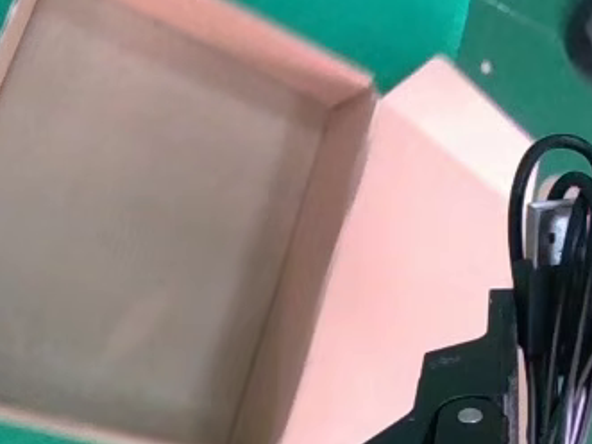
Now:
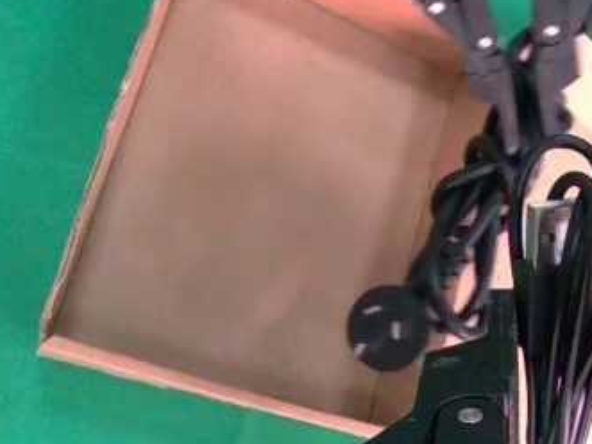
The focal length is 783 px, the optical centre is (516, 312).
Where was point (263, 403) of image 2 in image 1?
[114, 438]
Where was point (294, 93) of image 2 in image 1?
[157, 118]
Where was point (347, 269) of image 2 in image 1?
[212, 296]
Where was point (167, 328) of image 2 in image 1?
[14, 360]
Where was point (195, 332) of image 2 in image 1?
[45, 363]
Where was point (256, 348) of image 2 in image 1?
[112, 378]
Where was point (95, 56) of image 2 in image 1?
out of view
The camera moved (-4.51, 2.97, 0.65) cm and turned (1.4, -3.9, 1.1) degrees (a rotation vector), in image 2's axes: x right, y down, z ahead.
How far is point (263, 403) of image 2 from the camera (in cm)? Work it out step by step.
Match in image 1: (114, 438)
Lens distortion: small
Corrected for the turn = (114, 438) rotated by (-1.4, 3.9, -1.1) degrees = (180, 460)
Disparity in x = 180 - 263 = -83 px
Pixels from centre = 180 - 516 = -336 px
Depth = (focal length * move right - pixels from centre * move ahead) / disparity = (783 * (-4.51) - (-336) * 0.65) / (-83) = (-3531.33 - (-218.4)) / (-83) = -3312.93 / (-83) = 39.9 cm
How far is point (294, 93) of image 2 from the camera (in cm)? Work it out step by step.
Match in image 1: (157, 118)
Lens distortion: small
Corrected for the turn = (157, 118) rotated by (-1.4, 3.9, -1.1) degrees = (218, 150)
Disparity in x = 218 - 294 = -76 px
Pixels from centre = 218 - 516 = -298 px
Depth = (focal length * move right - pixels from centre * move ahead) / disparity = (783 * (-4.51) - (-298) * 0.65) / (-76) = (-3531.33 - (-193.7)) / (-76) = -3337.63 / (-76) = 43.9 cm
